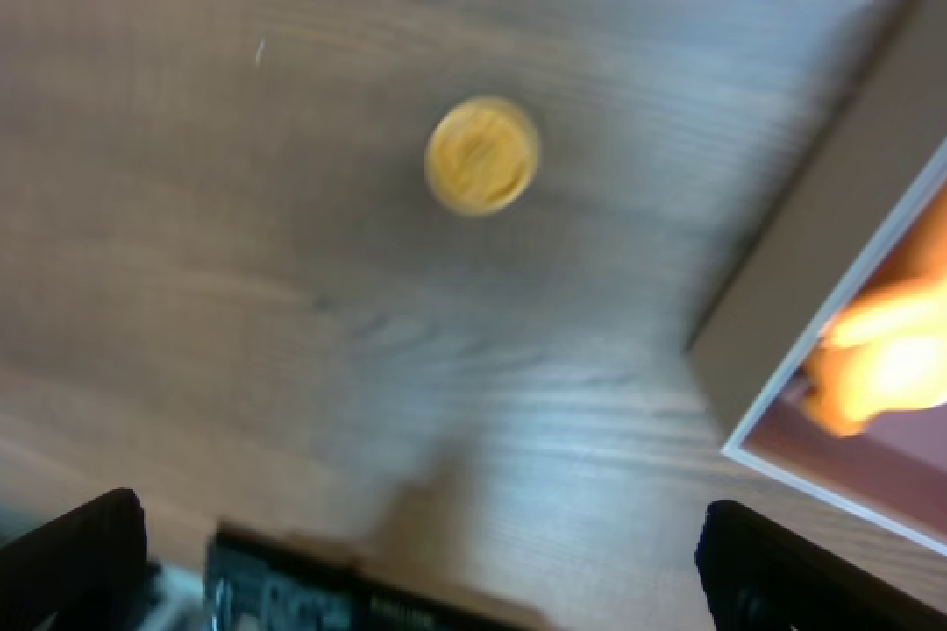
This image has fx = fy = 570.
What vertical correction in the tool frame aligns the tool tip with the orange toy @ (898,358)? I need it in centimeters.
The up/down offset of the orange toy @ (898,358) from the tool axis, in the end effector's frame, is 3.8 centimeters down.
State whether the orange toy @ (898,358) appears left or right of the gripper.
For the orange toy @ (898,358), it's right.
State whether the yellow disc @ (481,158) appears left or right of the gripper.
For the yellow disc @ (481,158), it's right.
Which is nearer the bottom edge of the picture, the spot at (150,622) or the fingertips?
The spot at (150,622) is nearer the bottom of the picture than the fingertips.
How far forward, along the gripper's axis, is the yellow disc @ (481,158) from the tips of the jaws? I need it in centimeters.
About 20.8 centimeters.
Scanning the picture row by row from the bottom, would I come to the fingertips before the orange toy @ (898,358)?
Yes.
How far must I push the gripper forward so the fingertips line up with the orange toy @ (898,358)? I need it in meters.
0.118 meters or so.
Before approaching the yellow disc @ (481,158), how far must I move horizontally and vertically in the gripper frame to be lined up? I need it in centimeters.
Move the gripper 2.7 centimeters to the right and 2.0 centimeters up.
